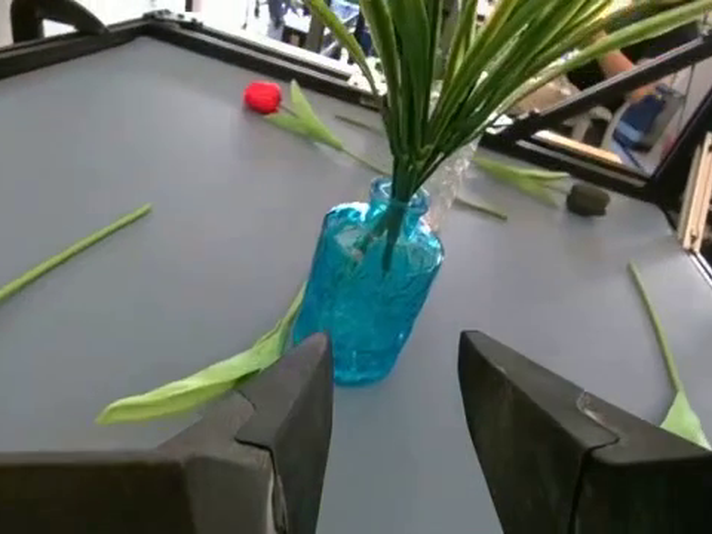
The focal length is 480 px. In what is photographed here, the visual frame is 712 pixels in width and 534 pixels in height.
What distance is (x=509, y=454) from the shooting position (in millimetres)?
80

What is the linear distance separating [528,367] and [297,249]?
0.282 m

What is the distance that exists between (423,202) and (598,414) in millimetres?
166

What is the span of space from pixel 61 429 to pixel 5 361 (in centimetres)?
4.9

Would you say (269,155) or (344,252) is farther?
(269,155)

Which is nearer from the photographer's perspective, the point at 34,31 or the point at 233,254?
the point at 233,254

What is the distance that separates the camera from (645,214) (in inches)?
23.77

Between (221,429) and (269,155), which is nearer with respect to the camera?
(221,429)

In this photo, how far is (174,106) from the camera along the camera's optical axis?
0.494 metres

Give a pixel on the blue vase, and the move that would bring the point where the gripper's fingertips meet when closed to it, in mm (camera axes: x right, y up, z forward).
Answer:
(374,297), offset (0, 6, 120)

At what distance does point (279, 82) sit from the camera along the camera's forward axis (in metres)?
0.635

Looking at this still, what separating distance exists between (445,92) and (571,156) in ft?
1.789

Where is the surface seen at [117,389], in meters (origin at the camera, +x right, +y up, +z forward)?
(-0.114, -0.059, 0.227)

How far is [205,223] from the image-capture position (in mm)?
352

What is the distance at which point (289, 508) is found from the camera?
67 millimetres

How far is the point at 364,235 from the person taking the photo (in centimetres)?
22.5

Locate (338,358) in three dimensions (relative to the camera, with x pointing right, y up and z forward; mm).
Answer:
(-9, -48, 254)

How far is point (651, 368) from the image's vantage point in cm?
35.5
